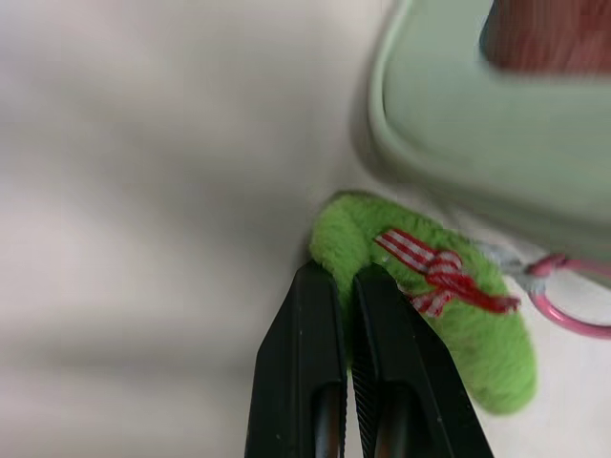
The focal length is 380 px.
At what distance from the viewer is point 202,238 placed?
81mm

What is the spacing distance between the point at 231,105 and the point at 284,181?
0.067 feet

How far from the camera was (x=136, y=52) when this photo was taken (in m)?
0.068

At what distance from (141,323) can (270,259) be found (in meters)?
0.032

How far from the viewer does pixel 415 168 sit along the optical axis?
8.1cm

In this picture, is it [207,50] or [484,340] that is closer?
[207,50]

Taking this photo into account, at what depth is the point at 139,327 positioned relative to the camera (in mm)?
82

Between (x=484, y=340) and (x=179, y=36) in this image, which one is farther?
(x=484, y=340)

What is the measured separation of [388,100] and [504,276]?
65 millimetres

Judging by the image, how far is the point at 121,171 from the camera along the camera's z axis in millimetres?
72

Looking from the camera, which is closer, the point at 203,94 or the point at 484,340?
the point at 203,94

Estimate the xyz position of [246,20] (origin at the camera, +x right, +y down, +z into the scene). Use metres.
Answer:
(-0.010, -0.040, 0.073)

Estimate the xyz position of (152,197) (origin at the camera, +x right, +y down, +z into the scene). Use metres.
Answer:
(-0.030, -0.006, 0.075)

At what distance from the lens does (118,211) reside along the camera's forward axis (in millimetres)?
74

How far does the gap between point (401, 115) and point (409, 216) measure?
0.024m

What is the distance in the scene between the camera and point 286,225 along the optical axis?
0.295ft

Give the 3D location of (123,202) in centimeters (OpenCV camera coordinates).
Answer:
(-3.5, -0.5, 7.4)

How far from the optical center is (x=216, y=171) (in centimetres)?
7.8

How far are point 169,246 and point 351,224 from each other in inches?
1.58

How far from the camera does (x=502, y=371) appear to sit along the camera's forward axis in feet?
0.323
